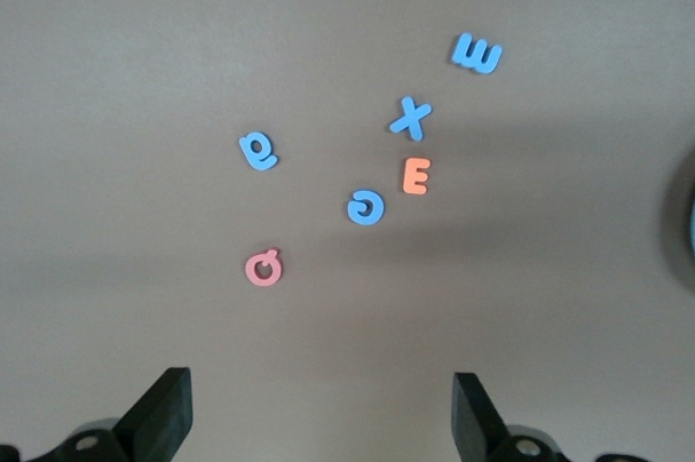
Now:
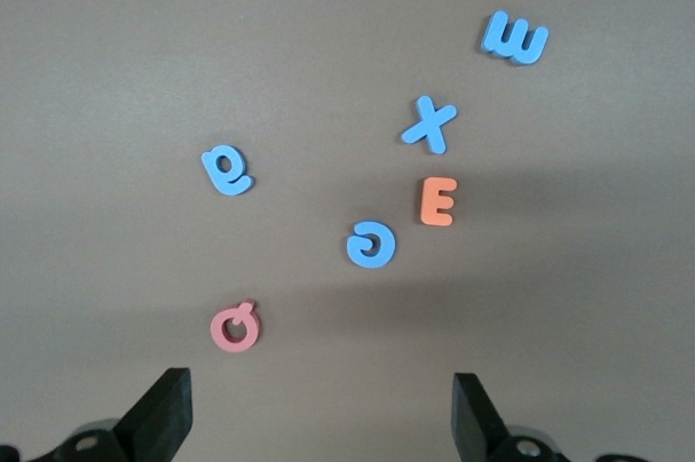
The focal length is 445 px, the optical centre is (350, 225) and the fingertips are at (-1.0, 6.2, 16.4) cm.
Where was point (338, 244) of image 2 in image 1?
[341, 207]
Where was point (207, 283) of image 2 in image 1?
[242, 235]
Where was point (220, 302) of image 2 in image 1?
[252, 249]
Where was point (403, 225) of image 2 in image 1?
[390, 193]
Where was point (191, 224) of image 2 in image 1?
[231, 191]
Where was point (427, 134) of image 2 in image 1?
[409, 125]
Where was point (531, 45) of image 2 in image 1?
[489, 59]
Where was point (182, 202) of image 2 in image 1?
[224, 175]
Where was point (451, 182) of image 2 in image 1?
[426, 162]
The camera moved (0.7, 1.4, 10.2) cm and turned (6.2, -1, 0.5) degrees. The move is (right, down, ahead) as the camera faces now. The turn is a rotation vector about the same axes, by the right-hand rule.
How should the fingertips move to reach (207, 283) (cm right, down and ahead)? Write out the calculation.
In image 1: (242, 235)
Lens distortion: small
With the camera's turn undone = (242, 235) rotated by (-6.2, 1, -0.5) degrees = (250, 284)
Disparity in x = 250 − 207 = 43 px
Pixels from centre = 250 − 350 = -100 px
Depth = (focal length × move right − pixels from centre × move ahead) ÷ disparity = (445 × 0.7 − (-100) × 10.2) ÷ 43 = (311.5 − (-1020)) ÷ 43 = 1331.5 ÷ 43 = 31.0 cm
Right of the camera = (x − centre x) × depth ÷ focal length = (207 − 350) × 31.0 ÷ 445 = -10.0 cm
Down from the camera = (y − centre y) × depth ÷ focal length = (283 − 225) × 31.0 ÷ 445 = 4.0 cm
From the fingertips = (right, down, depth) − fingertips = (-10.0, 4.0, 31.0) − (-1.0, 6.2, 16.4) = (-9.0, -2.2, 14.6) cm
Would closing now pinch that exact spot? no
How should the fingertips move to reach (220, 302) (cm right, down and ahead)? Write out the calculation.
In image 1: (252, 249)
Lens distortion: small
With the camera's turn undone = (252, 249) rotated by (-6.2, 1, -0.5) degrees = (259, 298)
Disparity in x = 259 − 220 = 39 px
Pixels from centre = 259 − 350 = -91 px
Depth = (focal length × move right − pixels from centre × move ahead) ÷ disparity = (445 × 0.7 − (-91) × 10.2) ÷ 39 = (311.5 − (-928.2)) ÷ 39 = 1239.7 ÷ 39 = 31.8 cm
Right of the camera = (x − centre x) × depth ÷ focal length = (220 − 350) × 31.8 ÷ 445 = -9.3 cm
Down from the camera = (y − centre y) × depth ÷ focal length = (302 − 225) × 31.8 ÷ 445 = 5.5 cm
From the fingertips = (right, down, depth) − fingertips = (-9.3, 5.5, 31.8) − (-1.0, 6.2, 16.4) = (-8.3, -0.7, 15.4) cm
Would closing now pinch that exact spot? no
